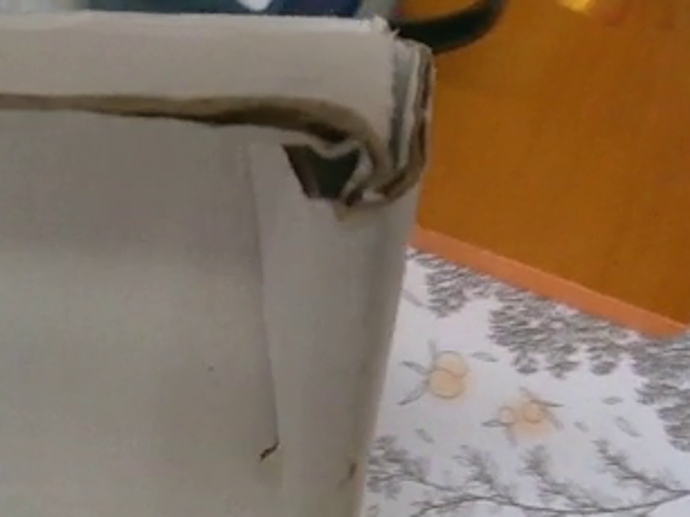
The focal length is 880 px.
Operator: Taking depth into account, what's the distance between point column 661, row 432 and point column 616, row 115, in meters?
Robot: Between point column 661, row 432 and point column 616, row 115, the distance is 0.104m.
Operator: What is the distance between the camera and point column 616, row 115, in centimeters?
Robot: Point column 616, row 115 appears at a camera distance of 29.3cm.
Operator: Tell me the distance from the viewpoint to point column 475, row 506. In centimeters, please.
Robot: Point column 475, row 506 lies at roughly 26.6cm from the camera.
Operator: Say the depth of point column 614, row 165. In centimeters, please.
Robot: The depth of point column 614, row 165 is 28.8cm.
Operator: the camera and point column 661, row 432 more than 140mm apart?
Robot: yes
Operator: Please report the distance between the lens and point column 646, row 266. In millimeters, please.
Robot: In camera coordinates, point column 646, row 266 has a depth of 282mm.
